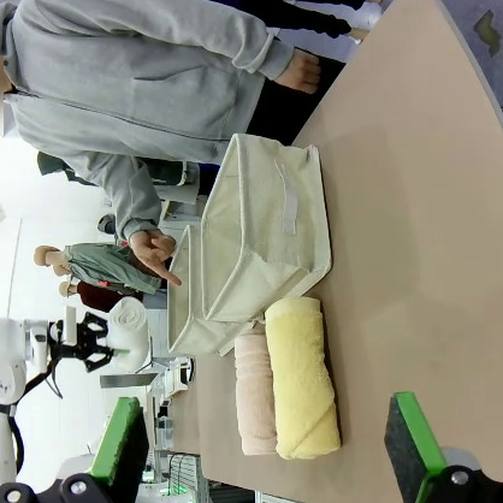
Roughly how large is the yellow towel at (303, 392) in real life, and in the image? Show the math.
Real size ≈ 21.2 cm
Endpoints: (295, 297), (309, 458)
Size in the image = √((309 - 295)² + (458 - 297)²) = 162 px
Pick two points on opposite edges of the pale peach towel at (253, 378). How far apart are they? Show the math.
Real size ≈ 20.6 cm
Endpoints: (250, 331), (258, 454)
Size in the image = √((258 - 250)² + (454 - 331)²) = 123 px
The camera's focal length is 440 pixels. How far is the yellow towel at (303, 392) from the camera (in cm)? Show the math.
Depth = focal length × real size / size in the image = 440 × 21.2 / 162 = 57.6 cm
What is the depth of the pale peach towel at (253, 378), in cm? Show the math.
Depth = focal length × real size / size in the image = 440 × 20.6 / 123 = 73.7 cm
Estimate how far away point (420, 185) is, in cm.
43.2
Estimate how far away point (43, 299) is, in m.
4.816
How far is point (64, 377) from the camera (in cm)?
446.8
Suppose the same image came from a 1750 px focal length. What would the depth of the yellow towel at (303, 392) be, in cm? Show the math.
Depth = focal length × real size / size in the image = 1750 × 21.2 / 162 = 229.0 cm
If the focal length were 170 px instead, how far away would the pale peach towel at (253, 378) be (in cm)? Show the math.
Depth = focal length × real size / size in the image = 170 × 20.6 / 123 = 28.5 cm
